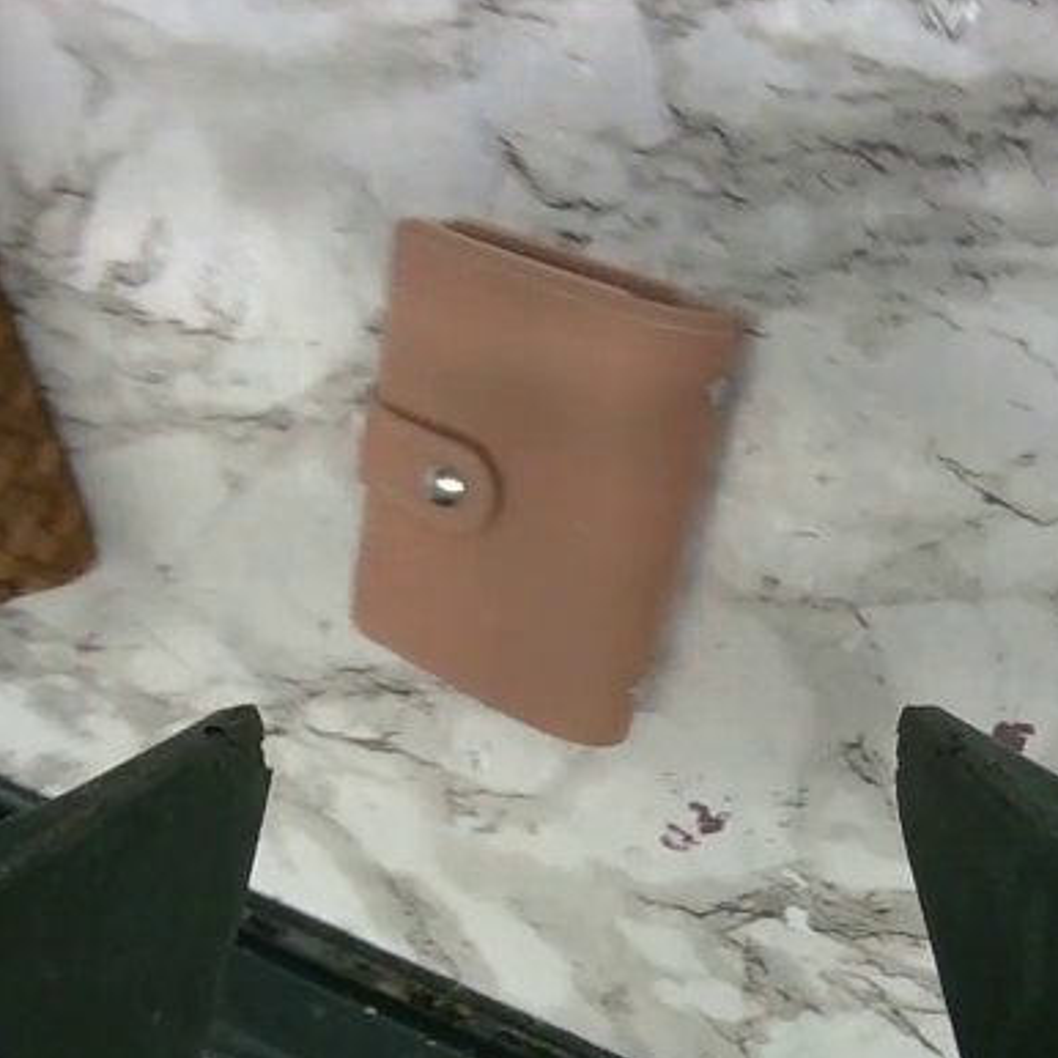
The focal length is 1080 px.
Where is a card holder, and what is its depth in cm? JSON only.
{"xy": [541, 437], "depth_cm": 22.9}
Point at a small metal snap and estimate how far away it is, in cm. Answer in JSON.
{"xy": [442, 483], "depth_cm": 24.1}
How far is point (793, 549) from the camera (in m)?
0.234
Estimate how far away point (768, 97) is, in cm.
20.2
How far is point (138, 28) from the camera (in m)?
0.260
